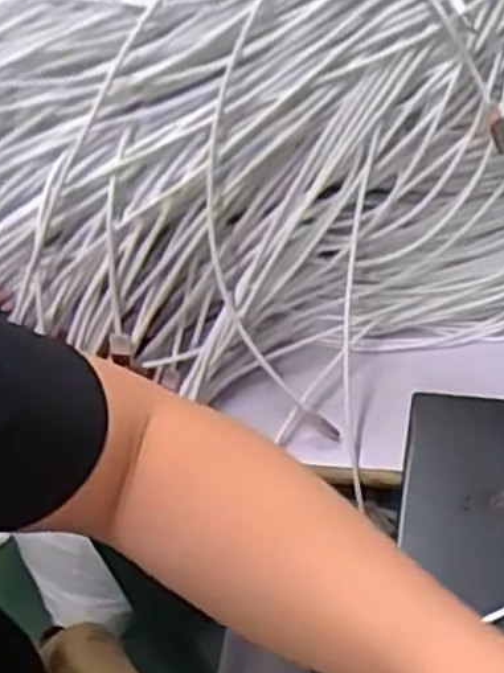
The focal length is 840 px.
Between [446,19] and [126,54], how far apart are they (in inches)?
7.00

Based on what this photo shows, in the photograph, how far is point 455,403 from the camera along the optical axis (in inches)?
20.74

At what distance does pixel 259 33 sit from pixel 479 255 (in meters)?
0.20

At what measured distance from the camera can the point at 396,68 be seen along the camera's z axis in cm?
48.6

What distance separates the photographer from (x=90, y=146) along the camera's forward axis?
0.53m

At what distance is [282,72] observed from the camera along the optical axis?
0.49m

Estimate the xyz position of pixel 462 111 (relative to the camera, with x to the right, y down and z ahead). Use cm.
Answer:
(12.3, -12.6, 50.8)

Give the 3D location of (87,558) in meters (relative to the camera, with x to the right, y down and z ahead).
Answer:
(-0.236, 0.325, 1.230)

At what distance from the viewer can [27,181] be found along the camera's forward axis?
0.54 meters

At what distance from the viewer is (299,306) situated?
1.932 feet

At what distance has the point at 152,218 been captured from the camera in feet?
1.70

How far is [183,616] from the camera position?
108.0 centimetres

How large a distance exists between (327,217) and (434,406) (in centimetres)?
13.2

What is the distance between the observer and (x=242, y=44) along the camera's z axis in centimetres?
49.7

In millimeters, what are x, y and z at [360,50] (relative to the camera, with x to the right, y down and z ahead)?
(60, -146, 480)

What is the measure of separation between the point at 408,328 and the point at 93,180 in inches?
8.89
